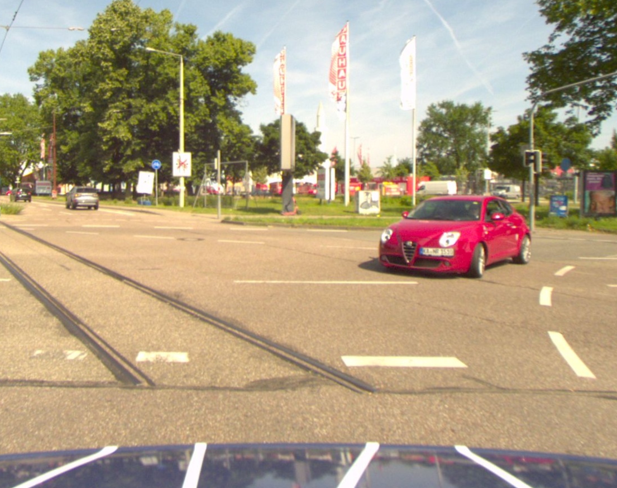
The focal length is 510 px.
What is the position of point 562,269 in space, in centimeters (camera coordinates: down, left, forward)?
(44, -497, 1201)

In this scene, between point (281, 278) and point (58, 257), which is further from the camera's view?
point (58, 257)

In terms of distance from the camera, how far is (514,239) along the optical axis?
1097 cm

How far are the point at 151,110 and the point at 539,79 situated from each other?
34708mm

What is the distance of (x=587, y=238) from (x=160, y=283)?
654 inches

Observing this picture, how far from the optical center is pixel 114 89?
153 feet

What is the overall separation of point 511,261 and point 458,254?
1826 millimetres

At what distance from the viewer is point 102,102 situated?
1888 inches

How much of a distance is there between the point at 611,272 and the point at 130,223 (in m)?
17.2

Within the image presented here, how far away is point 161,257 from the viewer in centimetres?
1167

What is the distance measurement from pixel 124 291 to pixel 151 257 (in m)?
3.89

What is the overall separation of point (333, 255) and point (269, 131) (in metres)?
39.4

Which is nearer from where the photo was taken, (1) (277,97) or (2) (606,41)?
(2) (606,41)

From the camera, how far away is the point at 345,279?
31.5 feet

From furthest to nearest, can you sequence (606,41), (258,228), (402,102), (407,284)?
(402,102) → (606,41) → (258,228) → (407,284)

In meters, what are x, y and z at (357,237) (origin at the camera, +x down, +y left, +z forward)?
(-0.28, -1.40, 18.28)

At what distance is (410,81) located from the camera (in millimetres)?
36438

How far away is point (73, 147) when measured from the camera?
6395 centimetres

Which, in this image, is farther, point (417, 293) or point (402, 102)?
point (402, 102)

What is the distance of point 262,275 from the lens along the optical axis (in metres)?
9.84

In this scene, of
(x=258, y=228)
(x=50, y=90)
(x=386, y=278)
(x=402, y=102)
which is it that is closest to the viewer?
(x=386, y=278)

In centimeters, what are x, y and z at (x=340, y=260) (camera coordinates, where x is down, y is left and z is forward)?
(34, -57, 1232)

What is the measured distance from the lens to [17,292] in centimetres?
743
